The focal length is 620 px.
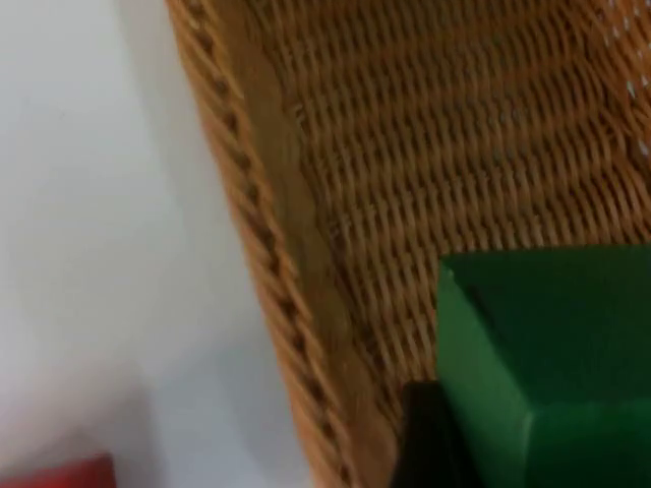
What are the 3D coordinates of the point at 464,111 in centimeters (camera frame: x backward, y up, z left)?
(-25.2, 5.8, -5.4)

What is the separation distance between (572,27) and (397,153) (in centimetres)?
9.1

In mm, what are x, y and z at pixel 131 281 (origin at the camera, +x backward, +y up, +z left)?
(-241, -10, 76)

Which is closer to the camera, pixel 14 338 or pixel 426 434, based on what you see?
pixel 426 434

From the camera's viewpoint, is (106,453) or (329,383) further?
(106,453)

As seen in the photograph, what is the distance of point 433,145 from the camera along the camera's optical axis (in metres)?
0.249

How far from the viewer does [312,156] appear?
245 mm

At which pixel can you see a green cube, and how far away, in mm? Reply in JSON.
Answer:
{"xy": [549, 355], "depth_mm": 83}

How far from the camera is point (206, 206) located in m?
0.249

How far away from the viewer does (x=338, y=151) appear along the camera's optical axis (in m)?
0.246

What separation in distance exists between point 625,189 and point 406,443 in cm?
19.7

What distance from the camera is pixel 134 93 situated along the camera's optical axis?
0.255 meters

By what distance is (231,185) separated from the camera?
0.191 metres

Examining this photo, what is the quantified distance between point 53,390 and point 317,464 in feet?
0.370

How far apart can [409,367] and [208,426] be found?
3.08 inches

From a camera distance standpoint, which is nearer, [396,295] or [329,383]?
[329,383]

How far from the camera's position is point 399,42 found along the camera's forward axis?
0.841ft

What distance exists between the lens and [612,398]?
76mm
